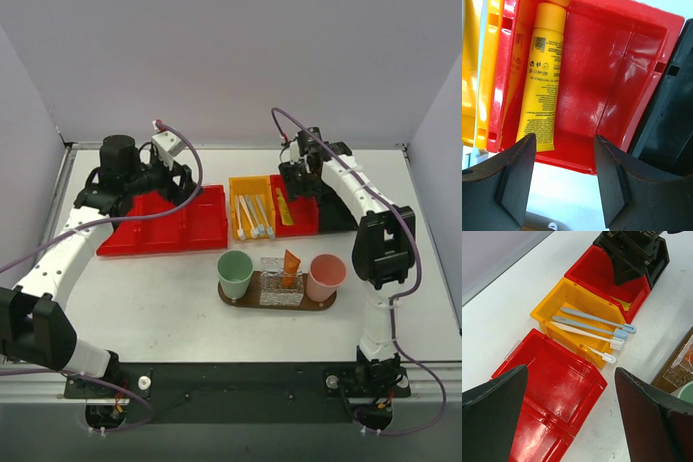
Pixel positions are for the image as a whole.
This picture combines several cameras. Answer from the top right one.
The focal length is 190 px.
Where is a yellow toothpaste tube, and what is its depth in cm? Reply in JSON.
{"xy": [539, 72], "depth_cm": 17.8}
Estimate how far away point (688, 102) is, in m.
0.227
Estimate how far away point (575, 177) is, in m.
0.276
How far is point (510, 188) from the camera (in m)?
0.084
